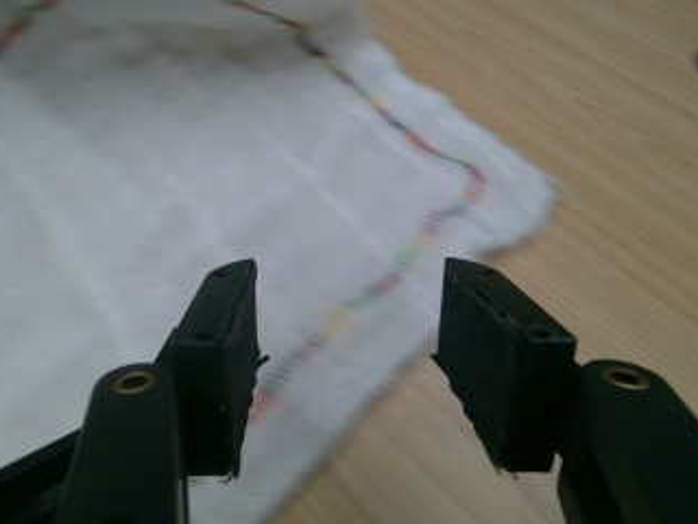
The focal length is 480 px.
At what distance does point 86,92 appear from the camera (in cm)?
21.9

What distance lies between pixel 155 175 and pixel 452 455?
6.14 inches

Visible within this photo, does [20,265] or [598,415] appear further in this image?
[20,265]

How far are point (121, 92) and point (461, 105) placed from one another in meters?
0.170

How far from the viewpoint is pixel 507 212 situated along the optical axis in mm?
206

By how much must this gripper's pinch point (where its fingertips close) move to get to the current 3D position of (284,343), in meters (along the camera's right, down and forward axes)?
(-0.021, 0.021, 0.047)

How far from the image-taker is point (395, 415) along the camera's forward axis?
0.156 meters

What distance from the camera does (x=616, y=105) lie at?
10.30 inches

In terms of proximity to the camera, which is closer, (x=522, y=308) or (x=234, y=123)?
(x=522, y=308)

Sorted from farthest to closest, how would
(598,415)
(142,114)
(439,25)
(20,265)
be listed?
(439,25) > (142,114) > (20,265) > (598,415)

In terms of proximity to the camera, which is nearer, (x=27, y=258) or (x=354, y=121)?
(x=27, y=258)

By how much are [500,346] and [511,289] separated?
1.4cm

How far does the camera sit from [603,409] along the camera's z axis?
64mm

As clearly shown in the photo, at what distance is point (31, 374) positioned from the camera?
0.146 m

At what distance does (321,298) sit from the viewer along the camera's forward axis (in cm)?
17.1

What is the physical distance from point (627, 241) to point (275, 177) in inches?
5.95

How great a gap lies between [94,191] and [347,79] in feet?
0.448

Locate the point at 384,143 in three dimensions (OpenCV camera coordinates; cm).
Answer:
(1.6, -5.6, 22.4)

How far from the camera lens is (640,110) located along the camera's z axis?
26.2 cm

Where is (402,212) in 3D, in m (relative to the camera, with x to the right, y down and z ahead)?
(0.021, -0.020, 0.197)

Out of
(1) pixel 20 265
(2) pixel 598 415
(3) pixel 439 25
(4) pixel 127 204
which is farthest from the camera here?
(3) pixel 439 25

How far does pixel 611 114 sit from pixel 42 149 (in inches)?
10.97

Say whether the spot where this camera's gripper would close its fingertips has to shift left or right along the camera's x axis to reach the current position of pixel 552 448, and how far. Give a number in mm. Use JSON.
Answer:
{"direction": "right", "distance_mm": 32}

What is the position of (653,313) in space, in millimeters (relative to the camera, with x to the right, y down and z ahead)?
(117, 20, 192)

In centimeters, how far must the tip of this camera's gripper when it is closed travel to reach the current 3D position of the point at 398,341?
6.0

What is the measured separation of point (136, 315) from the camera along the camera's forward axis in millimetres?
162

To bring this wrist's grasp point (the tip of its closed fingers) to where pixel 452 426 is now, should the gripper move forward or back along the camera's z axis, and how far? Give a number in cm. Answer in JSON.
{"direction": "forward", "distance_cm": 4.4}
